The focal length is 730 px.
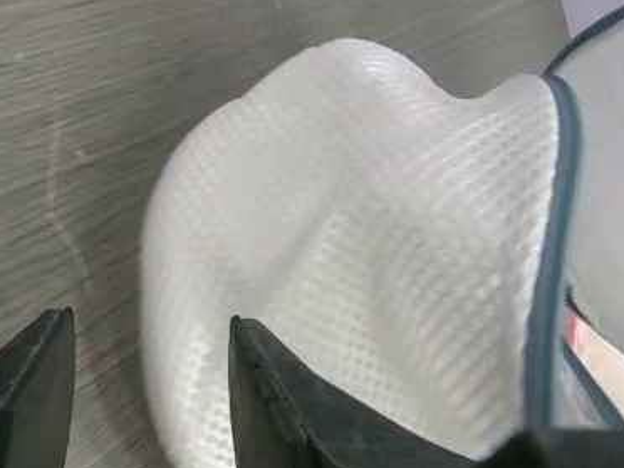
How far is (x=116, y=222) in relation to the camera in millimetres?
230

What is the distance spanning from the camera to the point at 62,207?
0.699 ft

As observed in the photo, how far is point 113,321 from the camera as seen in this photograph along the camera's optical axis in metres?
0.223

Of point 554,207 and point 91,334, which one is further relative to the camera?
point 91,334

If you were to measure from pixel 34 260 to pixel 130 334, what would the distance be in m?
0.043

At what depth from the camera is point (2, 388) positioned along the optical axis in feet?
0.304

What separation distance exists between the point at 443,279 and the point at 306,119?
0.063m

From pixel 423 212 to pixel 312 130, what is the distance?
42 mm

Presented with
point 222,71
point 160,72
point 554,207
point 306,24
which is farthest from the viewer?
point 306,24

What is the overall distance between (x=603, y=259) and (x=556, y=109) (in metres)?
0.104

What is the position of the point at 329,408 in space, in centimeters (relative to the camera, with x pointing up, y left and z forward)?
(-2.2, -0.2, 9.5)

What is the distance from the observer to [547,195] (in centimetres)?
18.3

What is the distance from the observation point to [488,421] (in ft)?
0.569

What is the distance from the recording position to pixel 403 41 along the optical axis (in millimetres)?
415

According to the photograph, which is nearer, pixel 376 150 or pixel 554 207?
pixel 554 207

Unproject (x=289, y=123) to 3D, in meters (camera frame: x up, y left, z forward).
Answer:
(0.032, 0.007, 0.213)

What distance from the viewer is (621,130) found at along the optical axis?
263 millimetres

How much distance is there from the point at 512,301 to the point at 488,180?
3.2 centimetres

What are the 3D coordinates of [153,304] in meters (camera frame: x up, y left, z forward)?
(-0.020, 0.044, 0.197)

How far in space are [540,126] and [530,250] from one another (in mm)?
36

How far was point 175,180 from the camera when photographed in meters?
0.204

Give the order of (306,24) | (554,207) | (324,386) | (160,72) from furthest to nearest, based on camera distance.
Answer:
(306,24)
(160,72)
(554,207)
(324,386)

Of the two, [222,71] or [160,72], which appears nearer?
[160,72]
